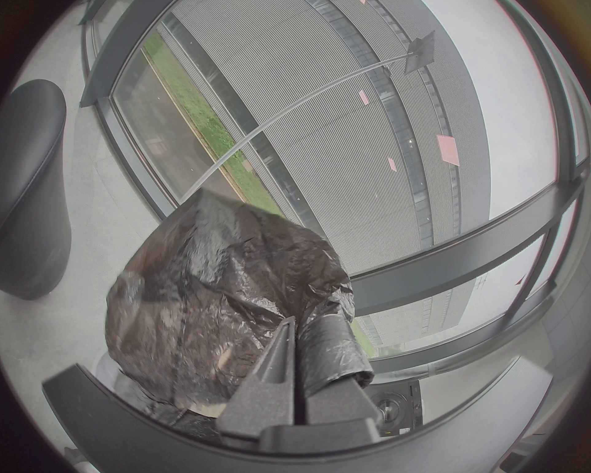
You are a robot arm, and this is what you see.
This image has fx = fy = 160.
[INFO] camera depth of the spot at pixel (398, 297): 49.7 cm
[INFO] the spot at pixel (161, 214) depth value: 53.1 cm
[INFO] distance camera to the spot at pixel (173, 203): 58.2 cm
[INFO] the spot at pixel (409, 156) distance from lens: 43.7 cm
[INFO] camera-nearest of the spot at pixel (417, 352) and the spot at pixel (400, 124): The spot at pixel (400, 124)
